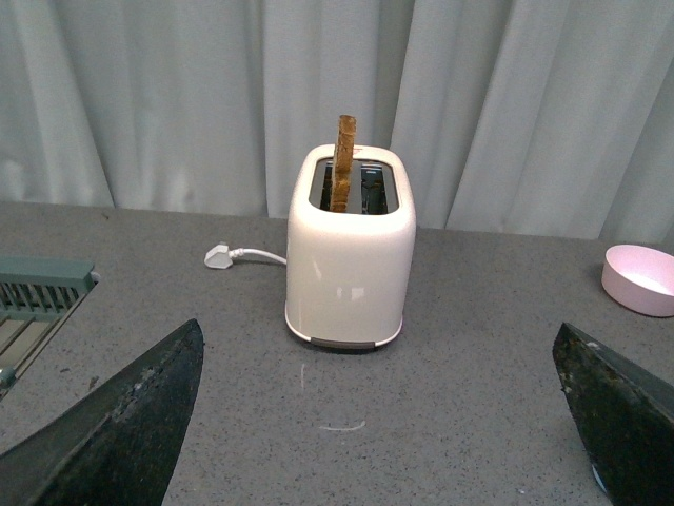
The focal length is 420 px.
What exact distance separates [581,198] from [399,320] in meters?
0.42

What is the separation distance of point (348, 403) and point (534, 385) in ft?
0.67

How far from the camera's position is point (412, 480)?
1.175 feet

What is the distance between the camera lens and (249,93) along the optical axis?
2.063 ft

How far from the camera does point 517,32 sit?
542mm

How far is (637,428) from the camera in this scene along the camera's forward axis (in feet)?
0.25

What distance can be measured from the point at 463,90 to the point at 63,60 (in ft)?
1.90

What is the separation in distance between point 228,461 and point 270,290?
240mm

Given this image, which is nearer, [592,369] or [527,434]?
[592,369]

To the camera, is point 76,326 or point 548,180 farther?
point 548,180

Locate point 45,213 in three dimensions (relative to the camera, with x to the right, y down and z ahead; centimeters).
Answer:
(-49.8, -7.9, 71.4)

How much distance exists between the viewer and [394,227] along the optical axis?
395 mm

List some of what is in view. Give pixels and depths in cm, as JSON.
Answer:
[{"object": "green rack", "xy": [38, 294], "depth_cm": 58.3}]

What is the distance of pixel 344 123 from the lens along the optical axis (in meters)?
0.41

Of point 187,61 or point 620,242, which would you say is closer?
point 187,61

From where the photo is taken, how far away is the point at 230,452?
0.37 metres

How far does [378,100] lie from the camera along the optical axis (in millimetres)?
629

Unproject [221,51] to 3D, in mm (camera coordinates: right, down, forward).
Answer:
(-162, -294, 591)
